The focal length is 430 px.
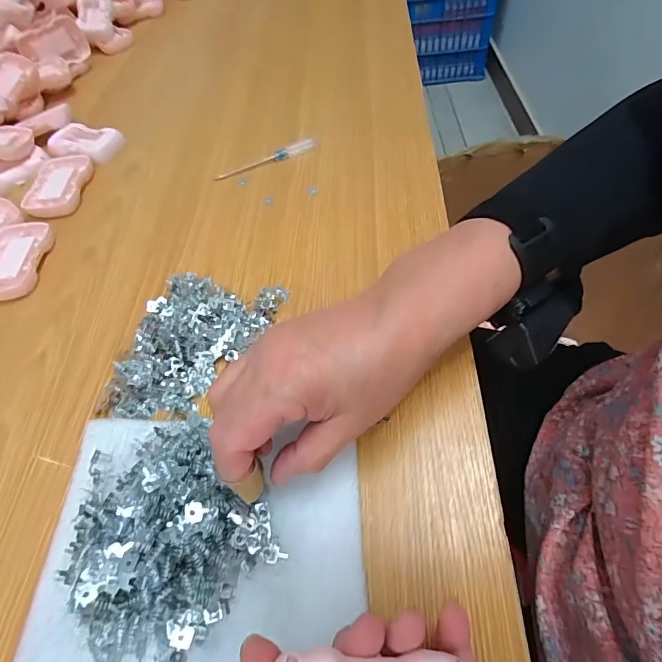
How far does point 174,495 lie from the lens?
23.9cm

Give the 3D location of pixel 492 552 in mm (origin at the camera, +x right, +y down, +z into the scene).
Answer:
(90, 123, 238)

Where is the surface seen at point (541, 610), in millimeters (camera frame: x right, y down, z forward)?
(140, 185, 283)

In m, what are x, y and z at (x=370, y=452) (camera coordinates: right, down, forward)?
(0.025, 0.078, 0.274)

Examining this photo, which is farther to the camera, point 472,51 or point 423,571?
point 472,51

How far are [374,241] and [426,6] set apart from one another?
1.679m

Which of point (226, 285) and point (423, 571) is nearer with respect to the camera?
point (423, 571)

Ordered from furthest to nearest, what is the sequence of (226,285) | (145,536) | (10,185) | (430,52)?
(430,52) → (10,185) → (226,285) → (145,536)

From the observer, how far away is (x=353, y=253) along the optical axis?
0.388m

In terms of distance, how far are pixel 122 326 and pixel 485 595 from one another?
1.064 ft

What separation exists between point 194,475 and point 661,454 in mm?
254

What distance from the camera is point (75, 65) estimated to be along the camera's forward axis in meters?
0.627

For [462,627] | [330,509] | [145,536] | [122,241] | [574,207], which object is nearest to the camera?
[462,627]

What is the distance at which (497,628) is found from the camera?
218mm

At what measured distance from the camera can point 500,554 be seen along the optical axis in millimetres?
237

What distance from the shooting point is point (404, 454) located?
0.273 metres

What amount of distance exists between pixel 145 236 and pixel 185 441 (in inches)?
9.49

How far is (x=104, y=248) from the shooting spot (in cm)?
41.6

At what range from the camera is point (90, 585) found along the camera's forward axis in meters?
0.227

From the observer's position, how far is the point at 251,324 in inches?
13.15

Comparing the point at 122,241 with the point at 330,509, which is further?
the point at 122,241

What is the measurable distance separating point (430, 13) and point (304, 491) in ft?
6.340

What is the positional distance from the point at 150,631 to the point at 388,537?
0.438 ft
